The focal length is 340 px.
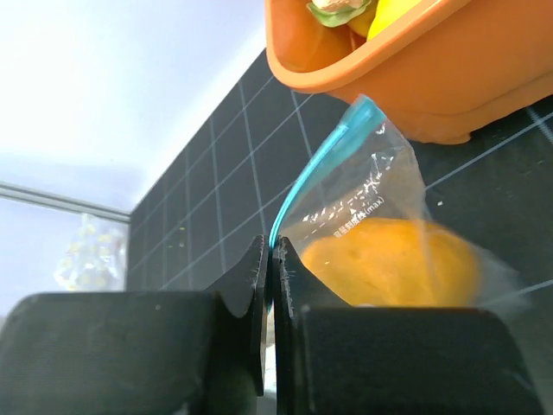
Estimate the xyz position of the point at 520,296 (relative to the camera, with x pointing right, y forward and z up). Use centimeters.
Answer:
(17.1, 23.6, -6.3)

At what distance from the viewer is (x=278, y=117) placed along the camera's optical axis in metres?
0.517

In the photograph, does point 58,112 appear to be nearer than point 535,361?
No

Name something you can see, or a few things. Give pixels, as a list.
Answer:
- orange-yellow fruit (388, 259)
- teal-blue zipper (315, 169)

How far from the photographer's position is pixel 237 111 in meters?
0.621

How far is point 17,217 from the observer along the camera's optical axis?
805 mm

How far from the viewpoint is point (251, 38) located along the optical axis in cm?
59.9

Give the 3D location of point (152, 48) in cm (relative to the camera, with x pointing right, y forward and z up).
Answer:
(-22.0, 58.8, 27.7)

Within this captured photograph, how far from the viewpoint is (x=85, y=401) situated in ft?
0.094

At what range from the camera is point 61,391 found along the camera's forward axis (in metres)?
0.029

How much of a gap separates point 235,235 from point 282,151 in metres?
0.148

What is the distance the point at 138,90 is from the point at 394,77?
589 mm

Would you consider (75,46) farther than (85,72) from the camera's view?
No

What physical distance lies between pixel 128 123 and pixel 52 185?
30.7 centimetres

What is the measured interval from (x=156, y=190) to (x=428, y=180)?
685mm

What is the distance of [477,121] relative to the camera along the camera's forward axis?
0.819 ft

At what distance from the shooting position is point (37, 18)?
52.3cm

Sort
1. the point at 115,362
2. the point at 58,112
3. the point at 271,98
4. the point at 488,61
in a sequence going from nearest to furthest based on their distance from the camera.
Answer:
the point at 115,362
the point at 488,61
the point at 271,98
the point at 58,112
